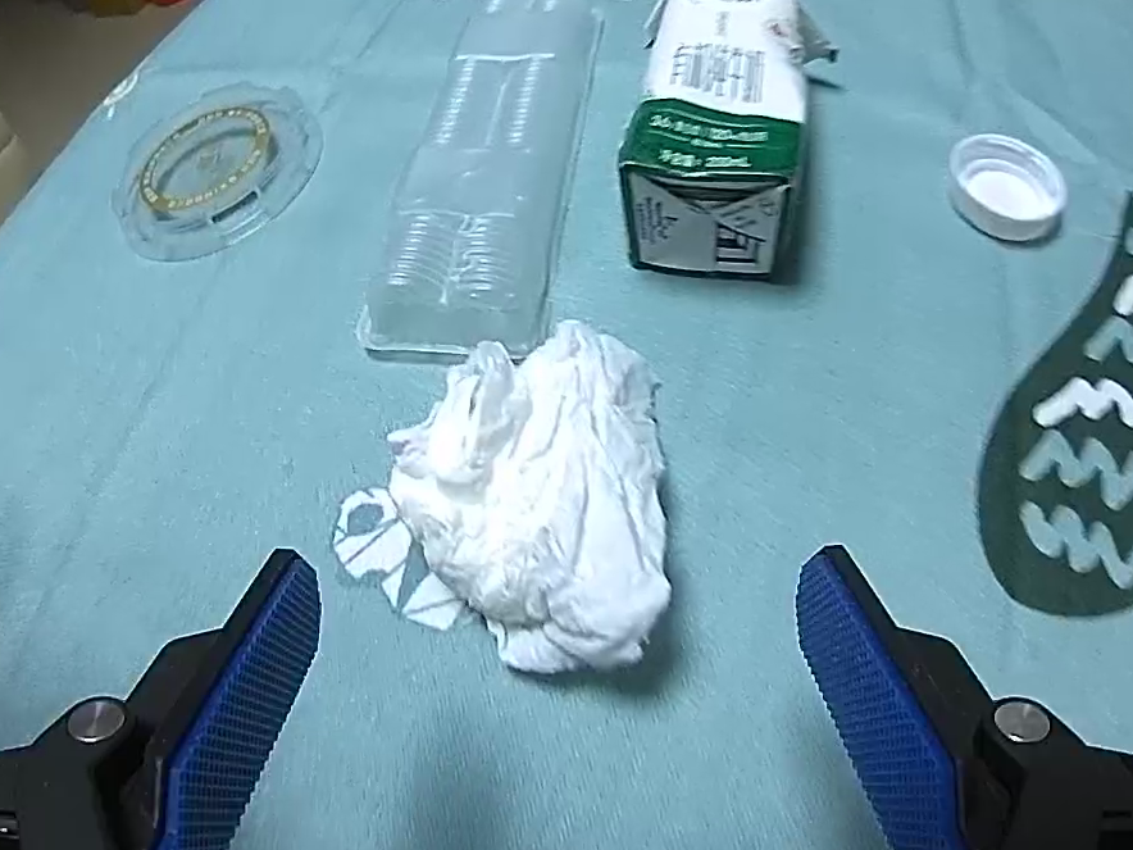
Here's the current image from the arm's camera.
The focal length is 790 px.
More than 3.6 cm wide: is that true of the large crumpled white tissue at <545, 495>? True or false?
True

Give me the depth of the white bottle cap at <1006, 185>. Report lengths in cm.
Its depth is about 22.0 cm.

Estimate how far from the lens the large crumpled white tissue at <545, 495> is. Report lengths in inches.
Approximately 6.4 in.

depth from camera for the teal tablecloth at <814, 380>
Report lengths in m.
0.200 m from the camera.

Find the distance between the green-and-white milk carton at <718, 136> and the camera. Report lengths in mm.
It's about 200 mm away.

